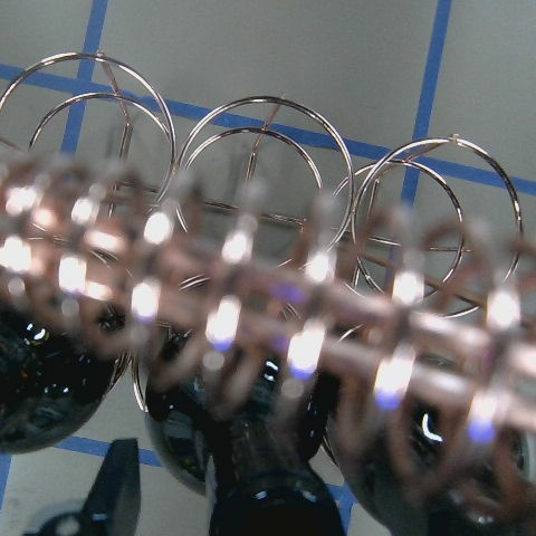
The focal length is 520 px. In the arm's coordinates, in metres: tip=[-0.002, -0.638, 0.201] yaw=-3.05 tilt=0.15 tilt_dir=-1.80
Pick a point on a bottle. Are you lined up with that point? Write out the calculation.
Bottle: pixel (257, 477)
Spot straight below the gripper: (256, 458)
Error right in the picture ≈ -0.005 m
Error up in the picture ≈ 0.010 m, ignoring height (the point only appears below the landing spot because of the viewpoint)
Picture right, in the arm's axes = (cos(yaw), sin(yaw)) = (cos(-3.05), sin(-3.05)) = (-0.996, -0.091)
Picture up, in the arm's axes = (-sin(yaw), cos(yaw)) = (0.091, -0.996)
Move = error right * picture right + error up * picture up = -0.005 * (-0.996, -0.091) + 0.010 * (0.091, -0.996) = (0.006, -0.010) m
Goal = tip + move = (-0.002, -0.638) + (0.006, -0.010) = (0.004, -0.648) m
Length of the move = sqrt(0.006^2 + (-0.010)^2) = 0.012 m
Lined up (within 0.02 m)? 0.012 < 0.02, so yes
